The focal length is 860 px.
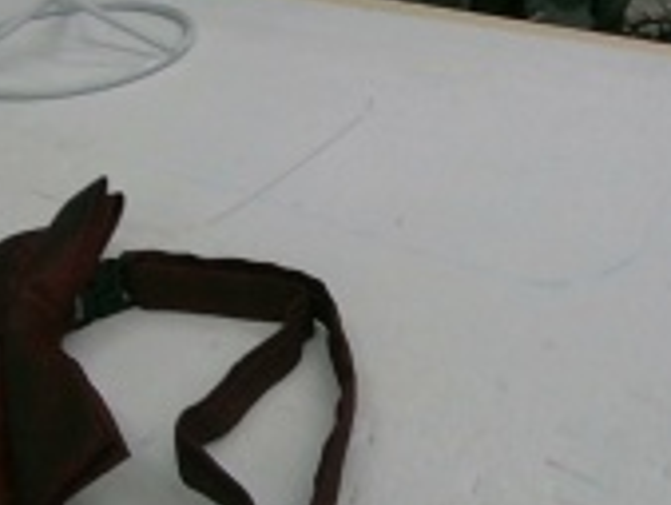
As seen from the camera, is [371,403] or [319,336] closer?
[371,403]

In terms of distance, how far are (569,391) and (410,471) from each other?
0.163 ft

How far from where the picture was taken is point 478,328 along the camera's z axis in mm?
254

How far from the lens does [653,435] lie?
21.8 cm

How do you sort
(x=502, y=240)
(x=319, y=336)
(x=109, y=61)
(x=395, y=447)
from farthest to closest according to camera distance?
1. (x=109, y=61)
2. (x=502, y=240)
3. (x=319, y=336)
4. (x=395, y=447)

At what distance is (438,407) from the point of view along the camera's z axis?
22.8 centimetres

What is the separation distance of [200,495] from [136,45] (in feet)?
1.035

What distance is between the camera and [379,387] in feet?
0.772

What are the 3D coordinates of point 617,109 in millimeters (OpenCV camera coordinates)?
(119, -61, 366)

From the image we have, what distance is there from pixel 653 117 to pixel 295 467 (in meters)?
0.228

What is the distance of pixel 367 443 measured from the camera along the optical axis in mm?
220

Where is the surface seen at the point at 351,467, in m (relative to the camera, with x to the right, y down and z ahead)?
(0.004, 0.051, 0.214)

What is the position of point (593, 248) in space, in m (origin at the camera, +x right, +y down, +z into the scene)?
(0.083, -0.002, 0.284)

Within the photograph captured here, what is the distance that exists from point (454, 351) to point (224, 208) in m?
0.109

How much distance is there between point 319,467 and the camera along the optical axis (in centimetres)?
20.6

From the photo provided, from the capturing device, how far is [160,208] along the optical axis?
0.316 metres

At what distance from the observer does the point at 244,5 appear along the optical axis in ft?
1.673

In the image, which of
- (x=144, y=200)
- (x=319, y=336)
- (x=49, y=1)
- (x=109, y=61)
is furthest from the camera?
(x=49, y=1)

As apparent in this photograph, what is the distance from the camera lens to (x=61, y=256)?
0.251 m

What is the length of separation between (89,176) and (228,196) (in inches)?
2.39

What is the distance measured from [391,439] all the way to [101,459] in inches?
2.80

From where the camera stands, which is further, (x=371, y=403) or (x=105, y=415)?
(x=371, y=403)

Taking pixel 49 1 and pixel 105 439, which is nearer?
pixel 105 439
